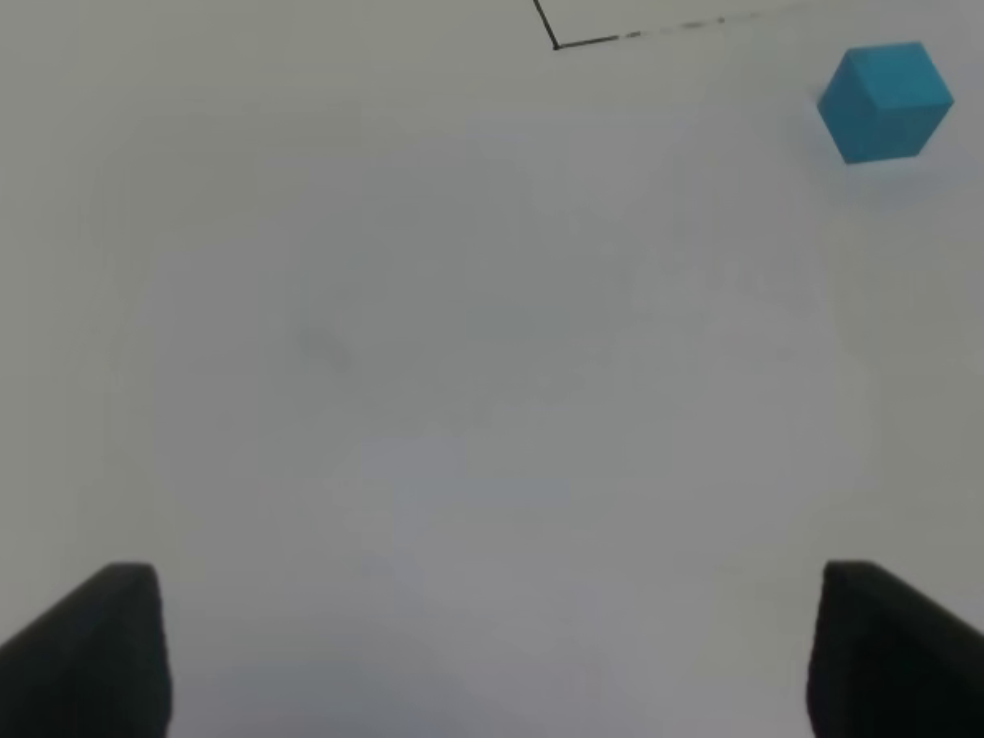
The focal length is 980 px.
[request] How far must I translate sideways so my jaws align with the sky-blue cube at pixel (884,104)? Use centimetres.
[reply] Right 19 centimetres.
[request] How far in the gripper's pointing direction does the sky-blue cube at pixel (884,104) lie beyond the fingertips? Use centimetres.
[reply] Approx. 37 centimetres.
